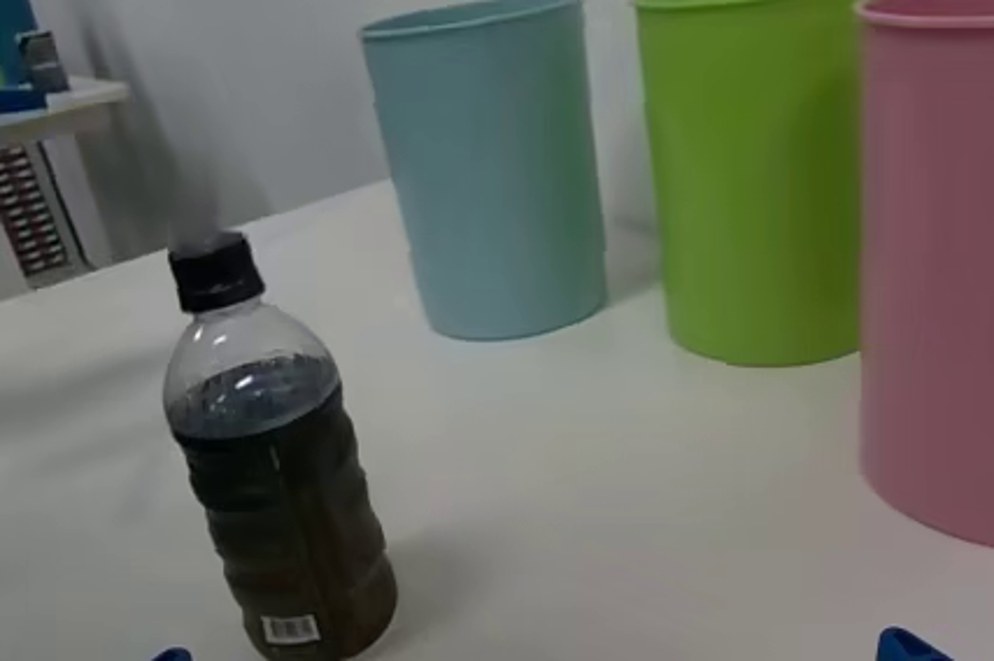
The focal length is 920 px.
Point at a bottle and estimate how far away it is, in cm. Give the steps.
Pixel: (280, 487)
Endpoints: (190, 478), (353, 424)
Apparent size = sqrt((353 - 190)^2 + (478 - 424)^2) = 172 px
Real size: about 6.6 cm
Depth = focal length * real size / apparent size = 920 * 6.6 / 172 = 35.3 cm
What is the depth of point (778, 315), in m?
0.571
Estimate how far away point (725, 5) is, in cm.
49.0
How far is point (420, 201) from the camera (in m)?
0.655
